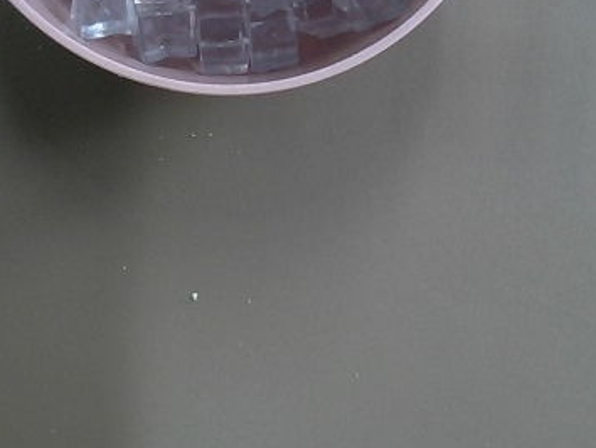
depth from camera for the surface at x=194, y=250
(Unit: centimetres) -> The camera is 36.2 centimetres from the surface at x=194, y=250.
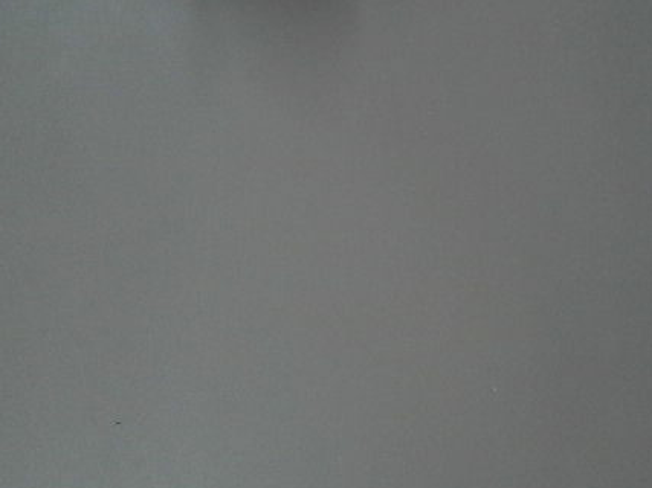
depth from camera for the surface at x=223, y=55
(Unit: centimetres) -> The camera is 42.9 centimetres from the surface at x=223, y=55.
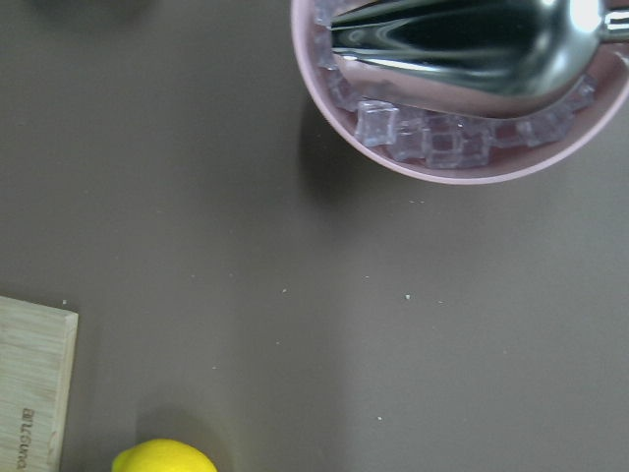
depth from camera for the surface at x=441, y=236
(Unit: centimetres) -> The camera is 35.9 centimetres from the surface at x=441, y=236.
